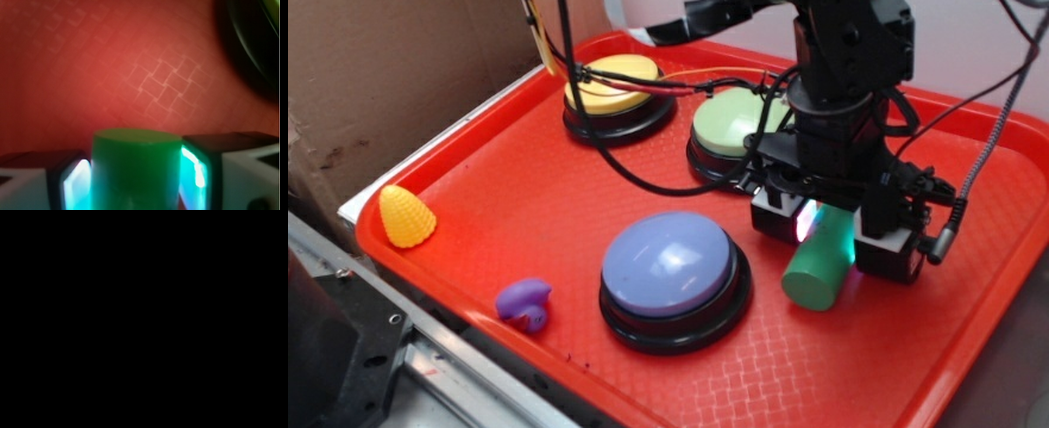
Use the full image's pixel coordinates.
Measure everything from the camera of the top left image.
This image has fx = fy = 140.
<question>Where along the depth axis is point (30, 23), counting from the camera?</question>
<answer>About 6.8 centimeters.</answer>
<question>What is the true 3D distance from point (255, 112) to point (126, 26)?</question>
<answer>7.7 centimeters or so.</answer>
<question>What distance is point (85, 136) from the camera at?</question>
<answer>I'd estimate 6.7 centimeters.</answer>
<question>What's the distance to point (236, 75) from the camera position?</question>
<answer>Roughly 6.9 centimeters.</answer>
